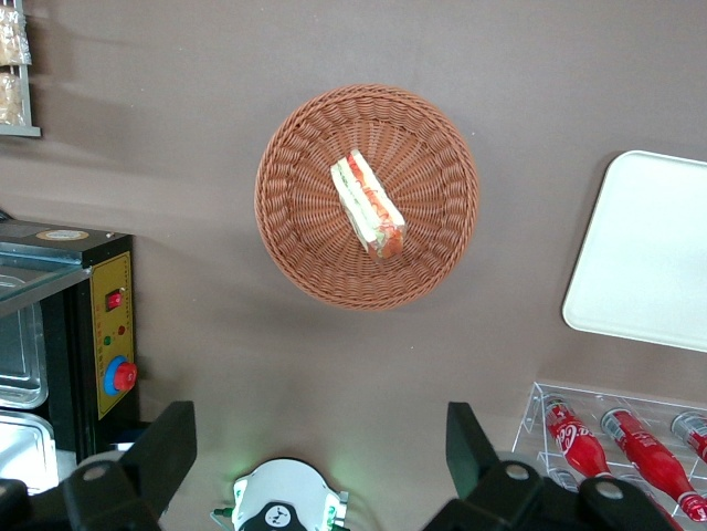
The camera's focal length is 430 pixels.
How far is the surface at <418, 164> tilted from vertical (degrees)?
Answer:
89°
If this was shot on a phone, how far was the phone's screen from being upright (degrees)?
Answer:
74°
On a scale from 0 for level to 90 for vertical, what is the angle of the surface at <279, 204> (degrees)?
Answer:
57°
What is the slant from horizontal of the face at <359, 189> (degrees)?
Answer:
51°
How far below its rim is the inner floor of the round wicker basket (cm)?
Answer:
4.6 cm
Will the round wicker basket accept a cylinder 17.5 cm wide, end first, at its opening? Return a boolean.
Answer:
true
